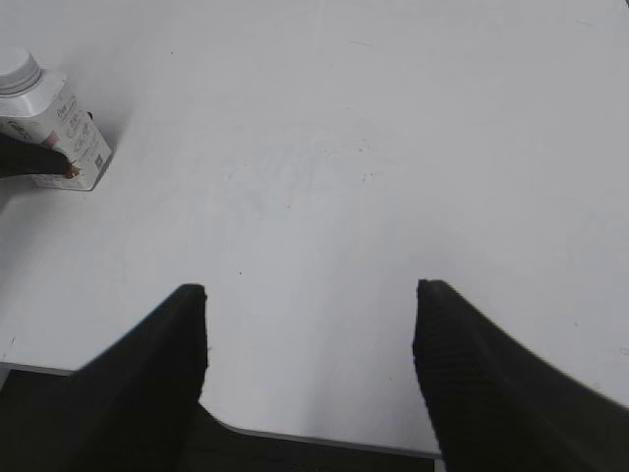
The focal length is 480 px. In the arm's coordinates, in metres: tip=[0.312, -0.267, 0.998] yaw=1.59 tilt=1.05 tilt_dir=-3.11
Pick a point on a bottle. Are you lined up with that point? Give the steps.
Bottle: pixel (55, 127)
Going straight down, the gripper lands at: (318, 469)
Offset right in the image ≈ -0.207 m
Offset up in the image ≈ 0.245 m
Image right, in the arm's axes = (cos(yaw), sin(yaw)) = (cos(1.59), sin(1.59)) = (-0.019, 1.000)
Image up, in the arm's axes = (-sin(yaw), cos(yaw)) = (-1.000, -0.019)
Move = offset right * image right + offset up * image up = -0.207 * (-0.019, 1.000) + 0.245 * (-1.000, -0.019) = (-0.241, -0.212) m
Target = tip + move = (0.312, -0.267) + (-0.241, -0.212) = (0.071, -0.479) m
Distance to move = sqrt((-0.241)^2 + (-0.212)^2) = 0.321 m
Lined up (within 0.02 m)? 0.321 >= 0.02, so no
